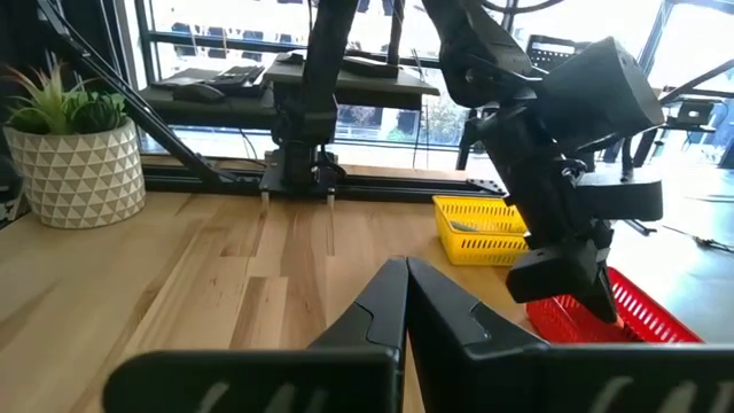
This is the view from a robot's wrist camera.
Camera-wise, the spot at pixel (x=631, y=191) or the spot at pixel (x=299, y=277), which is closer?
the spot at pixel (x=631, y=191)

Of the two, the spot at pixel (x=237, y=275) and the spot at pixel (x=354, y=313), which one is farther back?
the spot at pixel (x=237, y=275)

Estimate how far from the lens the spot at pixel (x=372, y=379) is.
3.5cm

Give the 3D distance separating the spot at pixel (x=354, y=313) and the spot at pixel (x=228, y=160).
74.6cm

